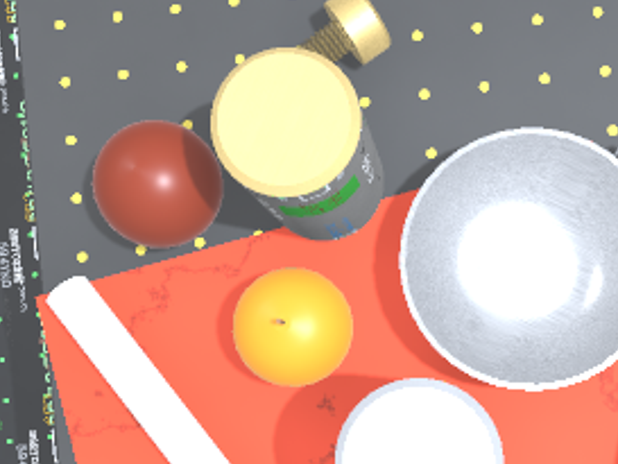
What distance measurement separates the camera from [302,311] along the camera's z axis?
1.546 ft

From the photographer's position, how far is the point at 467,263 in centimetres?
51.4

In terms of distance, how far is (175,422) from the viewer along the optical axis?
0.505m

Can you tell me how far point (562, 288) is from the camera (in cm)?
50.3

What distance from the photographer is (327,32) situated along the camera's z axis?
1.740ft

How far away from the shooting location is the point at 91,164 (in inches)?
22.26

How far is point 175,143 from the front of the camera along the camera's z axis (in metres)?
0.497

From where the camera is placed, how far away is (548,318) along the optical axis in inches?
19.73
